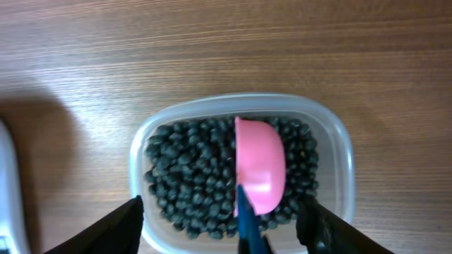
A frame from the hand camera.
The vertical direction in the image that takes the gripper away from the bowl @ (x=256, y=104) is down.
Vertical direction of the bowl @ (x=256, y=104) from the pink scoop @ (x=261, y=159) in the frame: up
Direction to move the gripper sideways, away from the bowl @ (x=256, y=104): left.
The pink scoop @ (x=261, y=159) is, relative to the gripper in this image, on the right.
